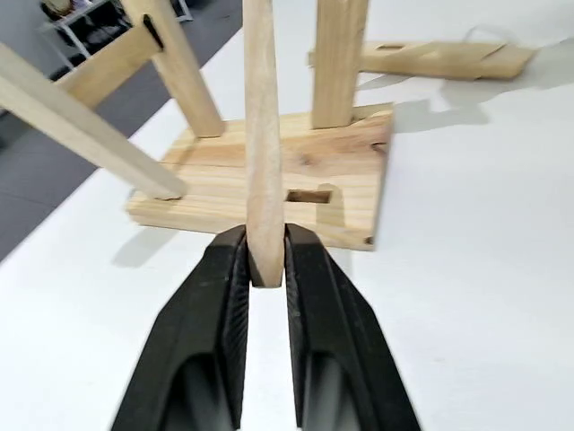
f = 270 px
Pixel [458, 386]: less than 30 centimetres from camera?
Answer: yes
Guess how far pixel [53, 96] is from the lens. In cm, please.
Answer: 16.2 centimetres
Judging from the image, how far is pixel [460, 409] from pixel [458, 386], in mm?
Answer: 11 millimetres
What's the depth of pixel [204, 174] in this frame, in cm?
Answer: 27.1 centimetres
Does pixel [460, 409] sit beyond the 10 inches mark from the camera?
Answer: no
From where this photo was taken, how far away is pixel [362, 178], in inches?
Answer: 8.3 inches
